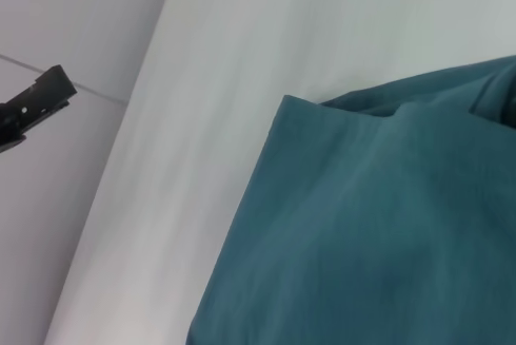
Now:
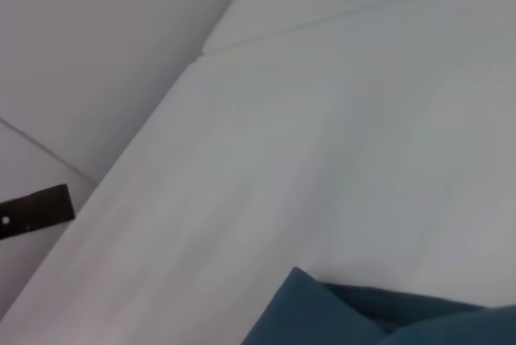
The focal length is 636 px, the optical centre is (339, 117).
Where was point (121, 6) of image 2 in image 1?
out of view
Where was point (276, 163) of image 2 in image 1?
[265, 27]
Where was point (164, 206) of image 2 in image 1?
[186, 97]
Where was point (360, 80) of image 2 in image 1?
out of view
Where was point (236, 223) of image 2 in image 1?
[244, 87]
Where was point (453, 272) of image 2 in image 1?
[412, 54]
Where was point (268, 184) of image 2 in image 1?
[262, 46]
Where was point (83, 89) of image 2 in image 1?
[88, 21]
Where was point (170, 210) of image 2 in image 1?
[191, 99]
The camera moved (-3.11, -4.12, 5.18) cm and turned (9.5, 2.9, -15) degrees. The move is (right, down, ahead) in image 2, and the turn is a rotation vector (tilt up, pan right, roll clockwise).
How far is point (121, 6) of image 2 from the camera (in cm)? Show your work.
In image 1: out of view, so can't triangulate
Depth: about 85.0 cm
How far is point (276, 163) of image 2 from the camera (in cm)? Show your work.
In image 1: (265, 27)
Lens distortion: small
Corrected for the turn = (265, 27) rotated by (-9.5, -2.9, 15) degrees = (246, 112)
Shift in y = 112 - 163 = -51 px
Pixels from centre = 112 - 117 = -5 px
Depth = (focal length * move down - pixels from centre * move ahead) / shift = (636 * (-4.12) - (-5) * 5.18) / (-51) = (-2620.32 - (-25.9)) / (-51) = -2594.42 / (-51) = 50.9 cm
